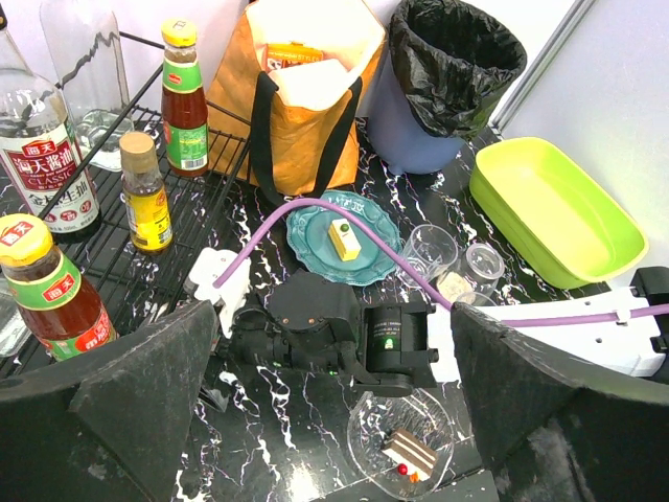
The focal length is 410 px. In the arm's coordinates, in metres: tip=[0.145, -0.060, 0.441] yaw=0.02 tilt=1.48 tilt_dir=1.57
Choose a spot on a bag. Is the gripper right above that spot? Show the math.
Bag: at (298, 109)
Where the gripper would land: (246, 468)
Gap right in the picture ~ -0.003 m
Gap up in the picture ~ 0.380 m
Picture right, in the arm's axes = (cos(yaw), sin(yaw)) = (cos(0.02), sin(0.02)) = (1.000, 0.020)
Picture up, in the arm's axes = (-sin(yaw), cos(yaw)) = (-0.020, 1.000)
Move = gap right * picture right + gap up * picture up = -0.003 * (1.000, 0.020) + 0.380 * (-0.020, 1.000) = (-0.011, 0.380) m
Target = tip + move = (0.145, -0.060) + (-0.011, 0.380) = (0.134, 0.320) m
Distance to move = sqrt((-0.011)**2 + 0.380**2) = 0.380 m
Lined up (within 0.02 m)? 0.380 >= 0.02, so no
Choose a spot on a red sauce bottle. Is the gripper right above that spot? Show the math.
Red sauce bottle: at (61, 307)
Where the gripper would land: (246, 468)
Gap right in the picture ~ -0.160 m
Gap up in the picture ~ 0.063 m
Picture right, in the arm's axes = (cos(yaw), sin(yaw)) = (cos(0.02), sin(0.02)) = (1.000, 0.020)
Picture up, in the arm's axes = (-sin(yaw), cos(yaw)) = (-0.020, 1.000)
Move = gap right * picture right + gap up * picture up = -0.160 * (1.000, 0.020) + 0.063 * (-0.020, 1.000) = (-0.161, 0.060) m
Target = tip + move = (0.145, -0.060) + (-0.161, 0.060) = (-0.016, 0.000) m
Distance to move = sqrt((-0.161)**2 + 0.060**2) = 0.172 m
Lined up (within 0.02 m)? 0.172 >= 0.02, so no
